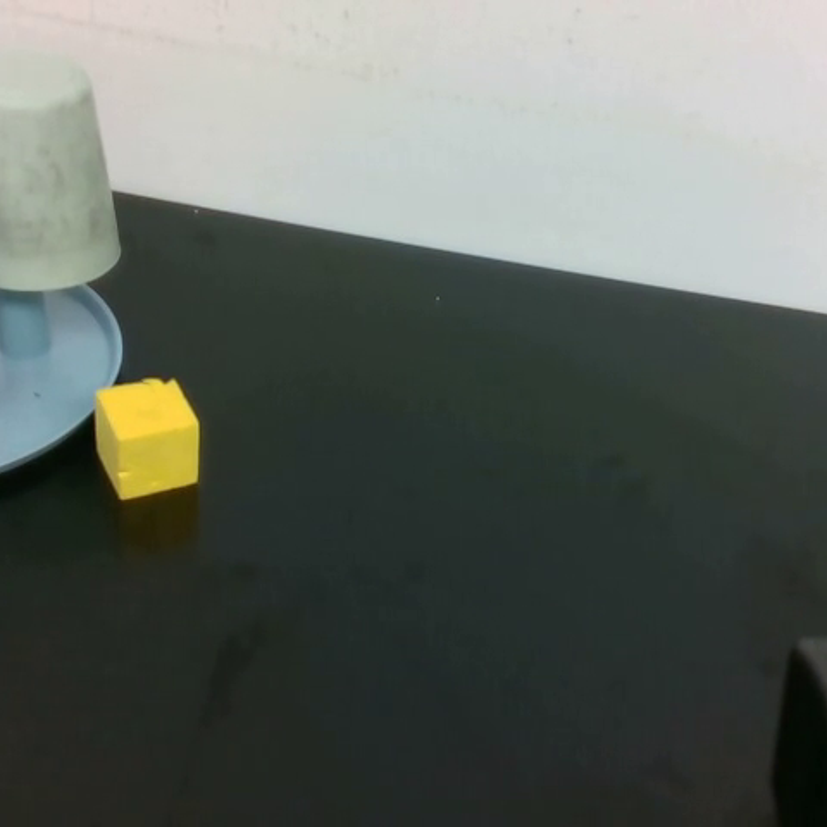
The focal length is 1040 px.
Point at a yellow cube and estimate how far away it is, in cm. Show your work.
Position in the image: (147, 440)
Endpoints: (137, 382), (158, 492)
Size in pixels = sqrt((158 - 137)^2 + (492 - 382)^2) = 112 px
Actual size: about 4.1 cm
Depth = focal length * actual size / size in pixels = 1040 * 4.1 / 112 = 38.1 cm
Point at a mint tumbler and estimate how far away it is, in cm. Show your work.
Position in the image: (26, 169)
Endpoints: (31, 50), (31, 290)
Size in pixels = 290 - 50 = 240 px
Actual size: about 8.3 cm
Depth = focal length * actual size / size in pixels = 1040 * 8.3 / 240 = 36.0 cm
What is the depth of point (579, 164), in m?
0.521
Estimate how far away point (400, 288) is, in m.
0.510
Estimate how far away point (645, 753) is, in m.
0.334
